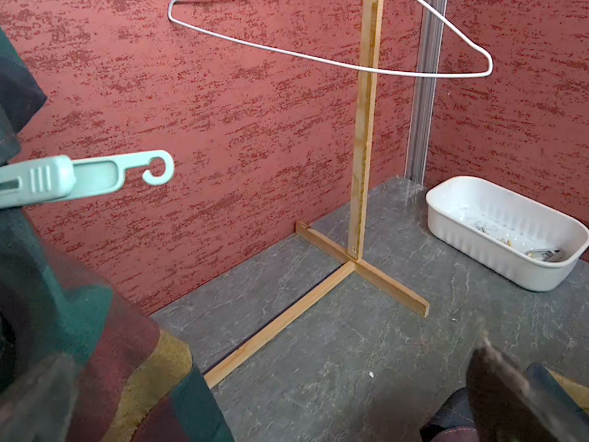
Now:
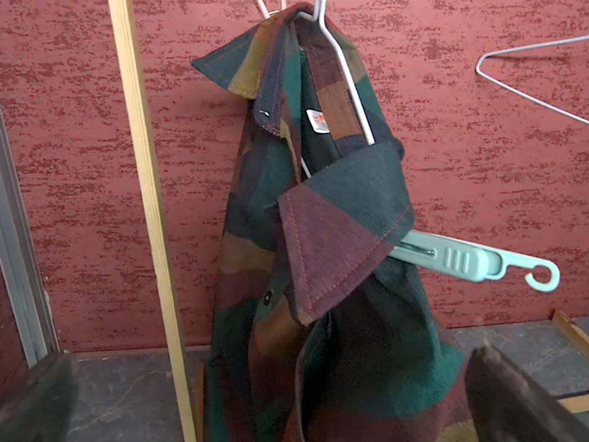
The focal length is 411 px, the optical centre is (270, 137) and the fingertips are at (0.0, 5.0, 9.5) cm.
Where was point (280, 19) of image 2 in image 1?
out of view
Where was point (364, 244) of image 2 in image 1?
out of view
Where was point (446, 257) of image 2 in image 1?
[30, 181]
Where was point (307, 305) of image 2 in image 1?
out of view
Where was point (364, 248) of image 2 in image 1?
out of view
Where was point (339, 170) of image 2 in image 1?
out of view
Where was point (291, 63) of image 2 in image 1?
out of view
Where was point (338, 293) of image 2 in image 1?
out of view
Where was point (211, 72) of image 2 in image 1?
out of view
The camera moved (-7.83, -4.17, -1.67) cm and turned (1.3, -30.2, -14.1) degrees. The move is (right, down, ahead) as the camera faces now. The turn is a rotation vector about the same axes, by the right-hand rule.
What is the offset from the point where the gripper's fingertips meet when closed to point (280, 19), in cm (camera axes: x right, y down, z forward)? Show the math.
Match in image 1: out of view, so can't triangulate
Estimated depth ≈ 32.0 cm
Right of the camera ≈ 0.8 cm
Down from the camera ≈ -8.6 cm
Offset = (right, down, depth) - fingertips = (0.8, -8.6, 32.0) - (0.0, 5.0, 9.5) = (0.8, -13.6, 22.5) cm
Is that point where the fingertips would close? no
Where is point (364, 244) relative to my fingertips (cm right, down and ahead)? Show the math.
Match in image 1: out of view, so can't triangulate
Estimated depth ≈ 19.4 cm
Right of the camera ≈ 4.5 cm
Down from the camera ≈ 4.8 cm
Offset = (right, down, depth) - fingertips = (4.5, 4.8, 19.4) - (0.0, 5.0, 9.5) = (4.5, -0.2, 9.9) cm
Is that point where the fingertips would close? no
